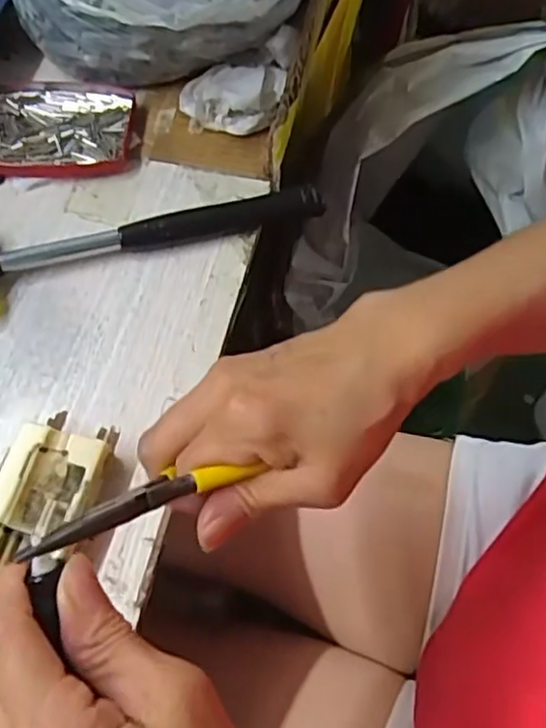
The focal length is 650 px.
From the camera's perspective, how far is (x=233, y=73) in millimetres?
432

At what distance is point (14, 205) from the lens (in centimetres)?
41.2

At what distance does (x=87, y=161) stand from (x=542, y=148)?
444 millimetres

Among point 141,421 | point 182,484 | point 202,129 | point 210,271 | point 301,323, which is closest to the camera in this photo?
point 182,484

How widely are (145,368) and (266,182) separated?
154 mm

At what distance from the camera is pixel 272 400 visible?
0.793 feet

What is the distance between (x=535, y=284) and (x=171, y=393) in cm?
19.0

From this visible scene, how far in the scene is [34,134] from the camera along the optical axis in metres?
0.437

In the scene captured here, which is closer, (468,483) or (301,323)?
(468,483)

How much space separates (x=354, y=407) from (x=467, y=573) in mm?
222

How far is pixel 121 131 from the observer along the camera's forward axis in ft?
1.438

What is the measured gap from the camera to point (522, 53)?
0.564m

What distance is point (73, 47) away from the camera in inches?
16.70

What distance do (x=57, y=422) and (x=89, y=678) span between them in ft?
0.566

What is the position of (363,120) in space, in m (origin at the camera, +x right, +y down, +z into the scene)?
(0.085, -0.230, 0.596)

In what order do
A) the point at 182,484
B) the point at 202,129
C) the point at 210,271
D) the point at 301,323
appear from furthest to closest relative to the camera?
the point at 301,323, the point at 202,129, the point at 210,271, the point at 182,484

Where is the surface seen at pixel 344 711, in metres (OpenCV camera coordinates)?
(0.042, 0.212, 0.449)

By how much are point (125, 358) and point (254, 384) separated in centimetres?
14.6

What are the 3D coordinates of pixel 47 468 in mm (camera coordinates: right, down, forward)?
(-112, 50, 325)

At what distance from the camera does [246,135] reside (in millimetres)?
442

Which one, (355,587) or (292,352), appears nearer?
(292,352)

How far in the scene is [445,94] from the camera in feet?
1.886

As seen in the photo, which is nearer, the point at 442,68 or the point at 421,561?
the point at 421,561
